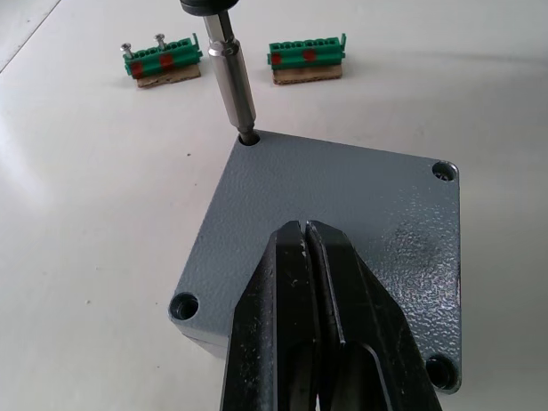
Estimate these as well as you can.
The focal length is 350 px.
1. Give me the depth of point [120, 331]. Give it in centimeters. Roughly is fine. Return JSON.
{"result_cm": 15}
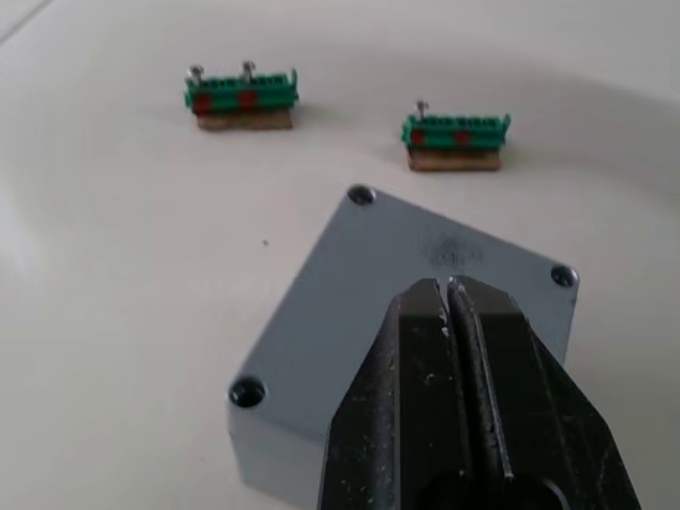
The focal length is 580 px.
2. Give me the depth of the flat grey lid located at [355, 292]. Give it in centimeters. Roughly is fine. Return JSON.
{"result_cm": 15}
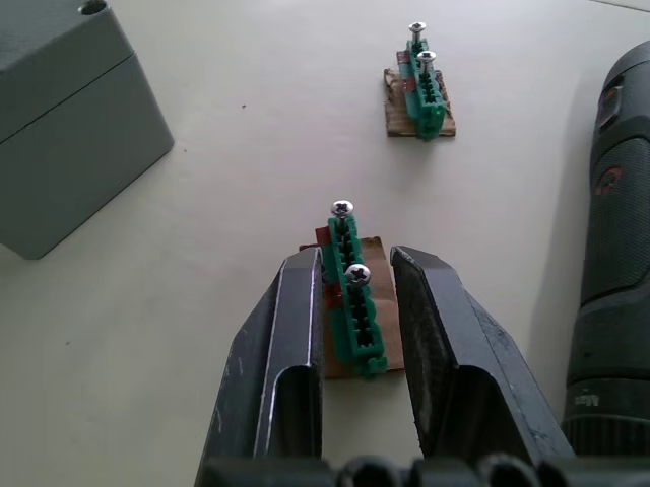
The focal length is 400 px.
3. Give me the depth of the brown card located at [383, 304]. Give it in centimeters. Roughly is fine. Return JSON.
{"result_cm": 12}
